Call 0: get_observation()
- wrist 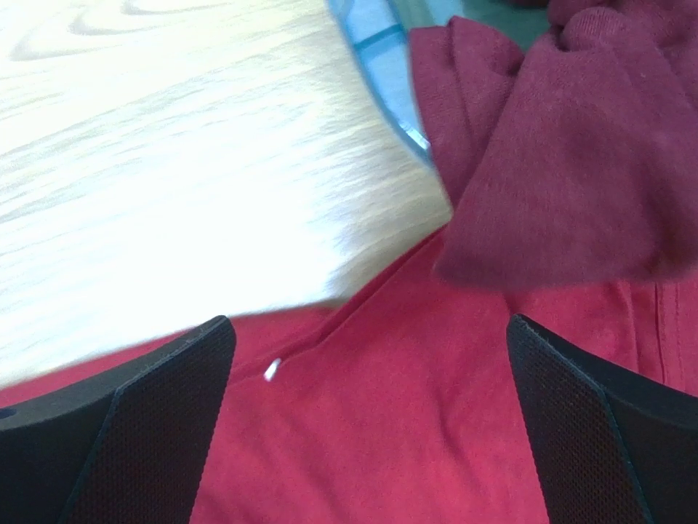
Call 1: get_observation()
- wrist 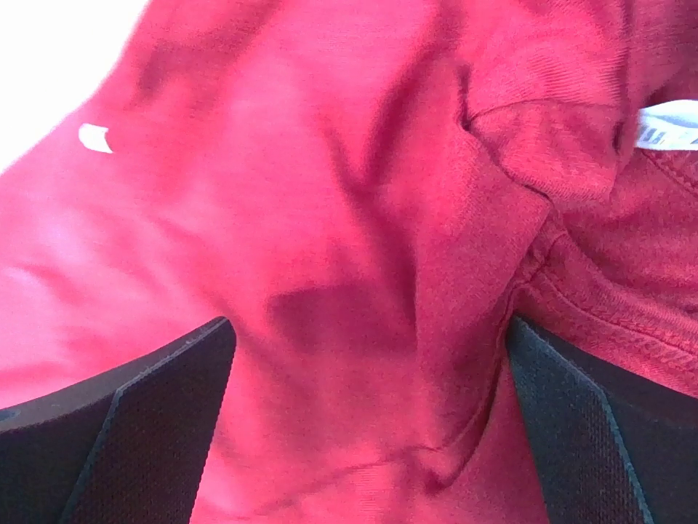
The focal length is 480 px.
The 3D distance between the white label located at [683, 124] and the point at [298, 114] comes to 10.9 centimetres.
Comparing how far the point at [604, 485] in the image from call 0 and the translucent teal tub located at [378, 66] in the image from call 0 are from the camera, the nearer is the point at [604, 485] in the image from call 0.
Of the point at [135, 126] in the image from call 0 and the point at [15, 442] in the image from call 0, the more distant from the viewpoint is the point at [135, 126] in the image from call 0.
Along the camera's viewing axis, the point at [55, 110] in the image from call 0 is 24.8 centimetres out.
